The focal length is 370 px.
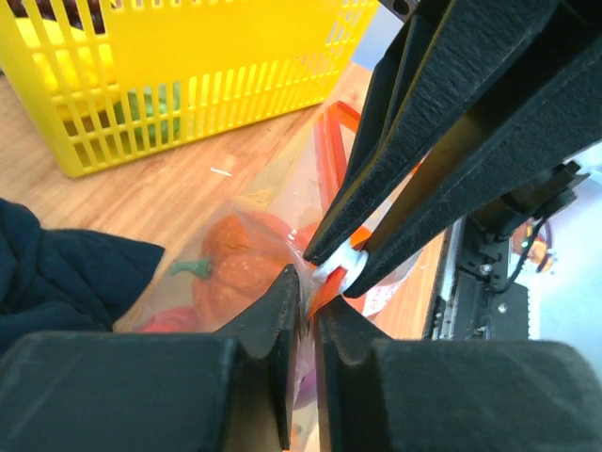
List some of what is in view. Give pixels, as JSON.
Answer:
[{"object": "orange-red zipper", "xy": [330, 141]}]

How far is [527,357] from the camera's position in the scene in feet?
0.110

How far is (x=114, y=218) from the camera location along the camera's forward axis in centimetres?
37.8

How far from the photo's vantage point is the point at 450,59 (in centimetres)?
7.4

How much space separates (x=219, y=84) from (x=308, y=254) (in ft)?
1.133

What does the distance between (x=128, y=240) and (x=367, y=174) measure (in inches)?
13.08

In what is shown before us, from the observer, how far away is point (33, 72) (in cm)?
26.8

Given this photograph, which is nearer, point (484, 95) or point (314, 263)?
point (484, 95)

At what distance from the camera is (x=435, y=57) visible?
0.245ft

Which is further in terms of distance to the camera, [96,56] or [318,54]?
[318,54]

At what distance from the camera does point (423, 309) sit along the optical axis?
16.44 inches

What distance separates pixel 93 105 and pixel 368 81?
470 mm

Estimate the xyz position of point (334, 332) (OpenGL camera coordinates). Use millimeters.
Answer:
(6, -23, -83)

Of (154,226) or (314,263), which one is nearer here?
(314,263)

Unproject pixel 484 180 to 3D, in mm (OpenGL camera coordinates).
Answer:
(40, 11, -83)

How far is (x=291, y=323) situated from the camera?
8.9 cm

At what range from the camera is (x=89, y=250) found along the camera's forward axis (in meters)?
0.316

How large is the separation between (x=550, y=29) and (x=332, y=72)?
472 millimetres
